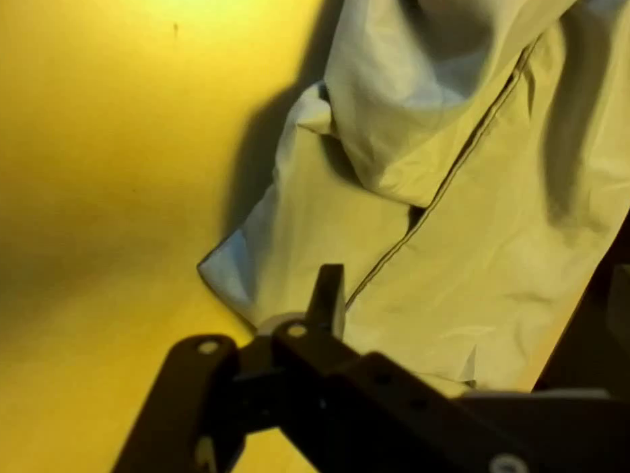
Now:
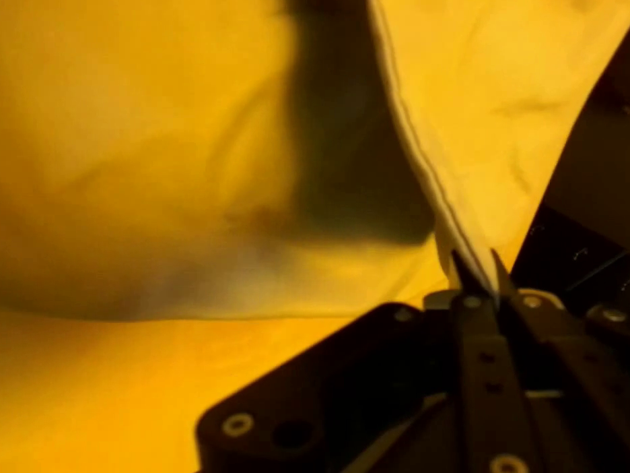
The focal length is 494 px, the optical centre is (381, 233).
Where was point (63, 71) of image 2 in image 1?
[333, 243]
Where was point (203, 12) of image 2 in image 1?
[393, 225]
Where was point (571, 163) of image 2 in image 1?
[581, 354]
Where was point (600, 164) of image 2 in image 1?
[609, 360]
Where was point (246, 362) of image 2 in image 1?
hidden
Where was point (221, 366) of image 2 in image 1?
hidden
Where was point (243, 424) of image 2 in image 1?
on the gripper
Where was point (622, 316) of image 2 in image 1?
on the gripper
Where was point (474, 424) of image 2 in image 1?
on the gripper
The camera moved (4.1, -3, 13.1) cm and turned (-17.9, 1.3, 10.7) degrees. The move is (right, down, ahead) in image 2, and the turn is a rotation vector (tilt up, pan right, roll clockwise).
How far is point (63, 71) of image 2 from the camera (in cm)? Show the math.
Same point in image 1: (333, 243)
Lens distortion: small
Without the rotation = (333, 243) rotated by (17.9, -1.3, -10.7) degrees = (307, 96)
Disparity in x = 307 − 63 = 244 px
Pixels from centre = 307 − 381 = -74 px
Depth = (focal length × move right − pixels from centre × move ahead) / disparity = (494 × 4.1 − (-74) × 13.1) / 244 = (2025.4 − (-969.4)) / 244 = 2994.8 / 244 = 12.3 cm
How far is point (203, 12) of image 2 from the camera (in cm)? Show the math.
Same point in image 1: (393, 225)
Lens distortion: small
Without the rotation = (393, 225) rotated by (17.9, -1.3, -10.7) degrees = (365, 64)
Disparity in x = 365 − 203 = 162 px
Pixels from centre = 365 − 381 = -16 px
Depth = (focal length × move right − pixels from centre × move ahead) / disparity = (494 × 4.1 − (-16) × 13.1) / 162 = (2025.4 − (-209.6)) / 162 = 2235 / 162 = 13.8 cm
